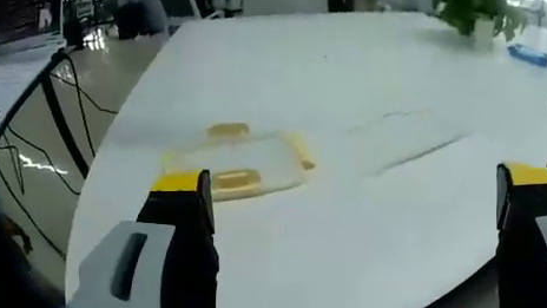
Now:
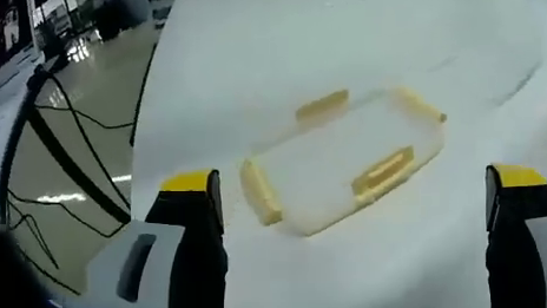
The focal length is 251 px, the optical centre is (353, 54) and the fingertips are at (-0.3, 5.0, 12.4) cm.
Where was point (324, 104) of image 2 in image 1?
[226, 129]
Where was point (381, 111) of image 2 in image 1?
[267, 147]
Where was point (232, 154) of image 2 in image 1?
[164, 150]
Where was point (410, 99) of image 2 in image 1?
[290, 143]
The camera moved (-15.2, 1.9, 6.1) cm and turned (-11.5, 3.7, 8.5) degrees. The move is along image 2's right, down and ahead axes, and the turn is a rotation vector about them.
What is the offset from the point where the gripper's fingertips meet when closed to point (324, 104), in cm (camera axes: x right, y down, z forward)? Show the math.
Same point in image 1: (226, 129)
Lens distortion: too large to triangulate
Depth by eye: about 25.0 cm
Right of the camera = (x - centre x) * depth / focal length = (324 - 353) * 25.0 / 251 = -2.9 cm
Down from the camera = (y - centre y) * depth / focal length = (104 - 54) * 25.0 / 251 = 5.0 cm
Offset = (right, down, depth) - fingertips = (-2.9, 5.0, 25.0) - (-0.3, 5.0, 12.4) = (-2.6, 0.0, 12.6) cm
Between the fingers? no
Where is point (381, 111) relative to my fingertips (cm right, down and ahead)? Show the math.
Same point in image 1: (267, 147)
Lens distortion: significant, but it mostly cancels in the depth
Without the rotation = (267, 147) rotated by (11.5, -3.7, -8.5) degrees = (265, 107)
Shift in x = 265 - 381 = -116 px
Pixels from centre = 265 - 353 = -88 px
Depth = (focal length * move right - pixels from centre * move ahead) / shift = (251 * (-15.2) - (-88) * 6.1) / (-116) = (-3815.2 - (-536.8)) / (-116) = -3278.4 / (-116) = 28.3 cm
Right of the camera: about 3.2 cm
Down from the camera: about 6.6 cm
Offset = (right, down, depth) - fingertips = (3.2, 6.6, 28.3) - (-0.3, 5.0, 12.4) = (3.5, 1.6, 15.9) cm
Between the fingers? no
